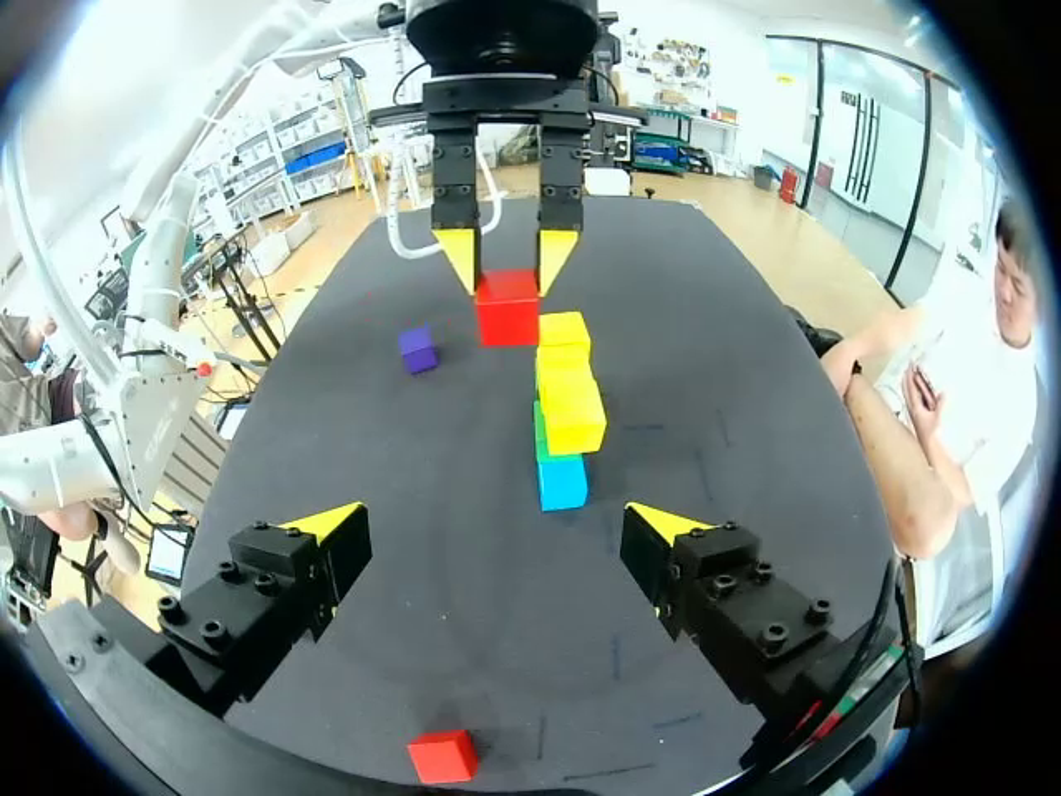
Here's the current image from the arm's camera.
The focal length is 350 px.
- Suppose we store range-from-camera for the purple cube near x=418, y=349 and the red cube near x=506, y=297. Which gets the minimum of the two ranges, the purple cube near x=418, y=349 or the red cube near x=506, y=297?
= the red cube
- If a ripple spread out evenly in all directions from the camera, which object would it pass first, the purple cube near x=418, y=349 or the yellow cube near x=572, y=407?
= the yellow cube
